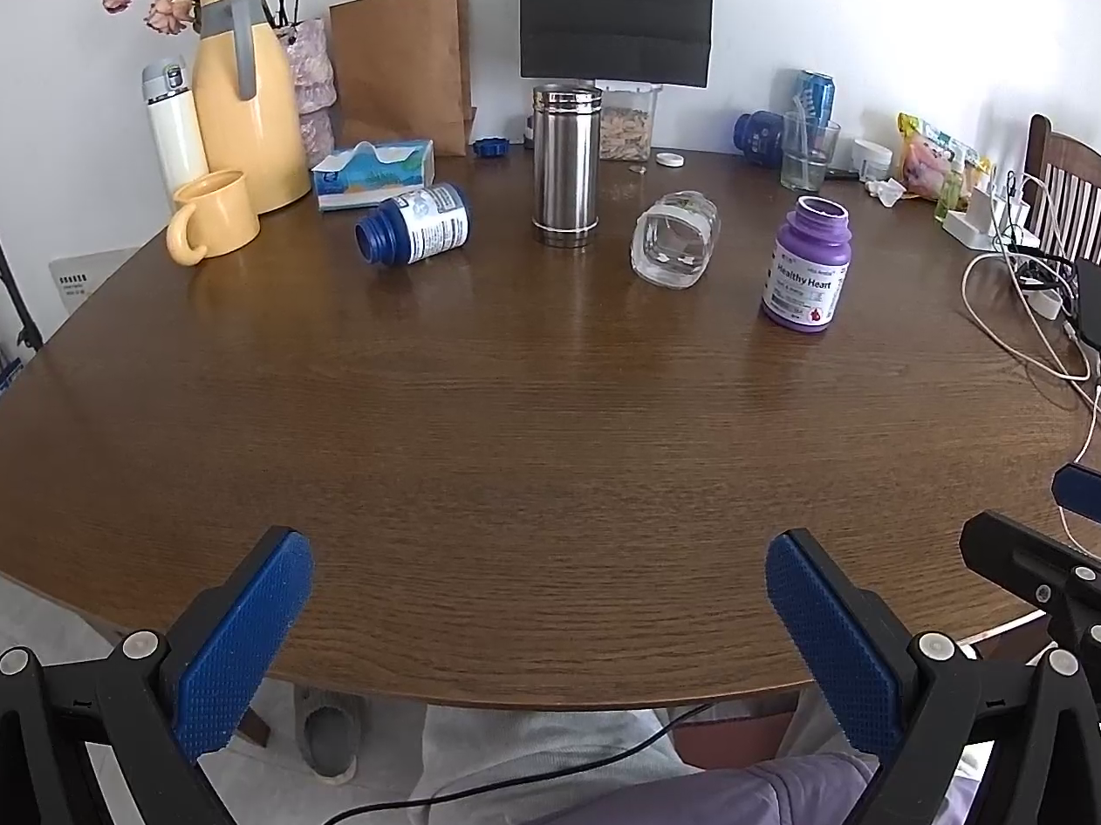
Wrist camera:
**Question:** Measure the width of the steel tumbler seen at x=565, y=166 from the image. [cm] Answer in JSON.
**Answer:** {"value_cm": 5.8}

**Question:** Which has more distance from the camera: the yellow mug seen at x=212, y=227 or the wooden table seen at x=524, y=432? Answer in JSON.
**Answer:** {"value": "yellow mug"}

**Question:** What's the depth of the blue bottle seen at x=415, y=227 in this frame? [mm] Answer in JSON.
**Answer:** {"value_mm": 439}

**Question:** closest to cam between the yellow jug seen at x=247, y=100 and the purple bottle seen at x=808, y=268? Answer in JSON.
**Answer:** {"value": "purple bottle"}

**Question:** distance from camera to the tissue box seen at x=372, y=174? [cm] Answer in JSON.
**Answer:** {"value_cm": 55.8}

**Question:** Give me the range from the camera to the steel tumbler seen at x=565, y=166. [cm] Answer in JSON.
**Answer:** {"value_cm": 45.2}

